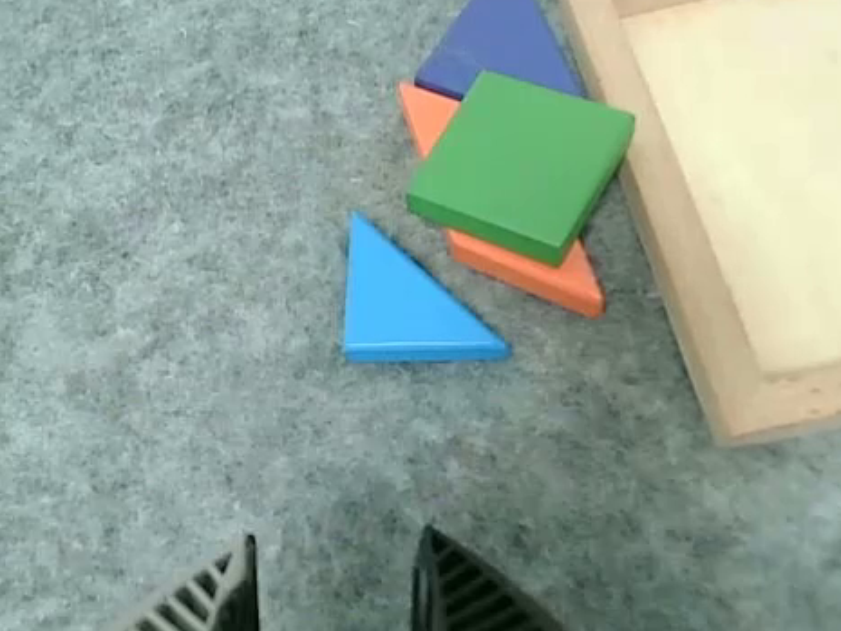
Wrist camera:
Prompt: If a vertical line swept across the image from right to left, which would it hit last: the small blue triangle seen at (404,317) or the orange parallelogram?
Response: the small blue triangle

Prompt: Would moving the small blue triangle seen at (404,317) leftward in the camera view bring it horizontally closer to the orange parallelogram?
Response: no

